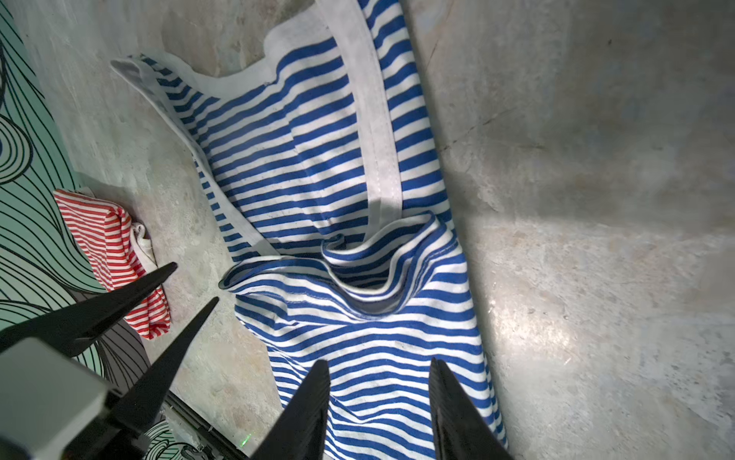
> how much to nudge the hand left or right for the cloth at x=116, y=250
Left by 33.6 centimetres
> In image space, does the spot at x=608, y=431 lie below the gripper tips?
Yes
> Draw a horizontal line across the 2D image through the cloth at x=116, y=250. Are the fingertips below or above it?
Below
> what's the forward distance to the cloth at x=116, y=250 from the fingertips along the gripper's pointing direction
Around 22.9 centimetres
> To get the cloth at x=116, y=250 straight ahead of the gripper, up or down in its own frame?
Down
